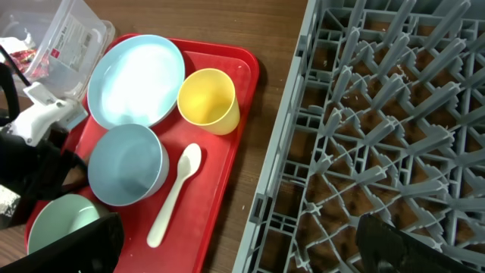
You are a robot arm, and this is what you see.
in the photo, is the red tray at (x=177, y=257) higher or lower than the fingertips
Lower
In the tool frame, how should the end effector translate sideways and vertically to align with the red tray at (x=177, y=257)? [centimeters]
Left by 8.7 cm / down by 22.2 cm
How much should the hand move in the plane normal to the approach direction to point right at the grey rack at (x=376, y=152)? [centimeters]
Right by 17.1 cm / down by 7.7 cm
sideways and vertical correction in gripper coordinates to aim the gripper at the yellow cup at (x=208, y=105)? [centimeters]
Left by 5.0 cm / down by 4.0 cm
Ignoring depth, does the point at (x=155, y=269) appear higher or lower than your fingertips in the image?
Lower
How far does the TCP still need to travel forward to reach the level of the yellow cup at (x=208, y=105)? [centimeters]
27.9 cm
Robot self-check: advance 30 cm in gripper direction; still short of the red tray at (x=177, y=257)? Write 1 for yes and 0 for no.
0
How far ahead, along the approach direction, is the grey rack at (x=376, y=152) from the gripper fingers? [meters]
0.204 m
